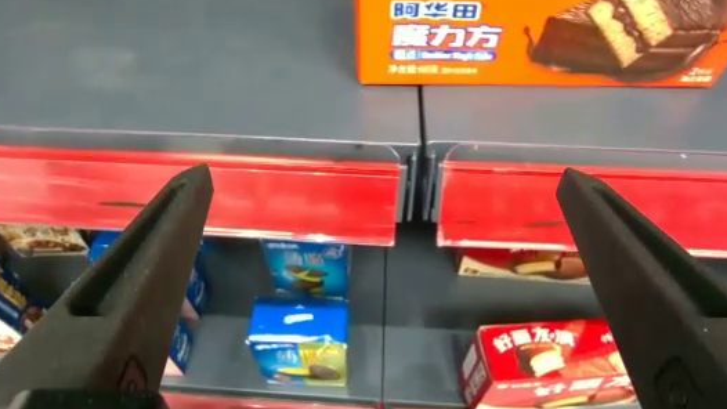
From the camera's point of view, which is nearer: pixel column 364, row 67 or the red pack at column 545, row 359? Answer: Pixel column 364, row 67 is nearer.
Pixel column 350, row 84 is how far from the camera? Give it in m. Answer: It's 0.226 metres away.
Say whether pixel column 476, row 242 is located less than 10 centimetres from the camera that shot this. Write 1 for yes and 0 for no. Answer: 0
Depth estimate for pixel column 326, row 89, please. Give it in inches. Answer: Estimated at 8.8 inches.
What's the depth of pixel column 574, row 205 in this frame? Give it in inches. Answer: Approximately 4.6 inches.
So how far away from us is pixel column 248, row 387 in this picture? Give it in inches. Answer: Depth: 20.7 inches.
